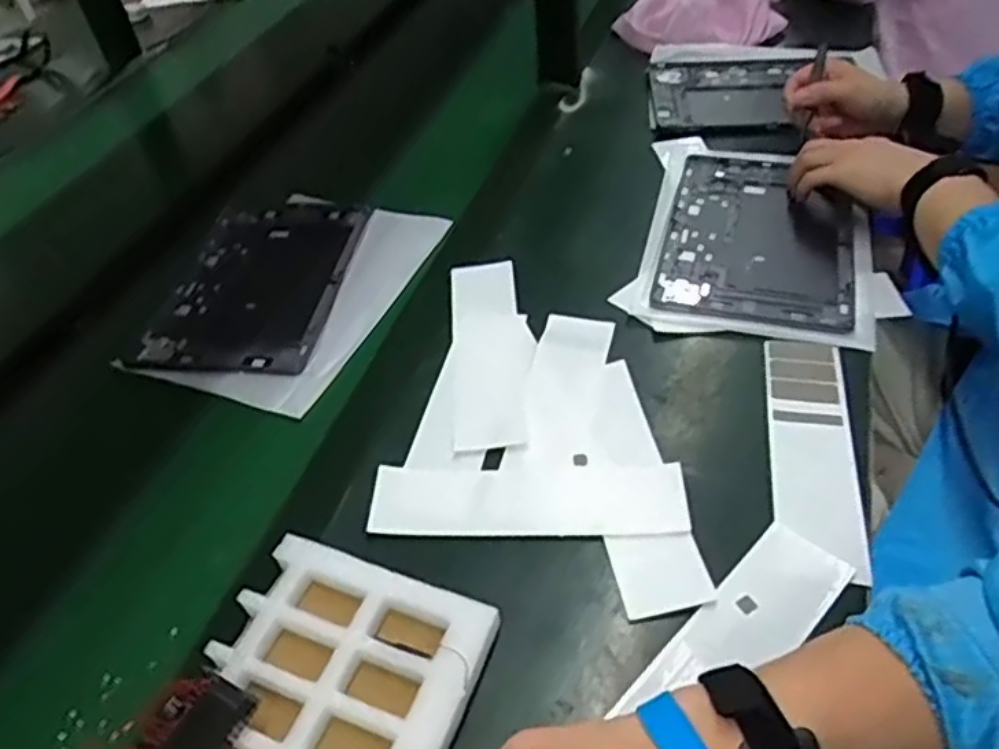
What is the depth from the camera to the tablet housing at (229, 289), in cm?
75.8
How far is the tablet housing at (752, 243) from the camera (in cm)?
74.8
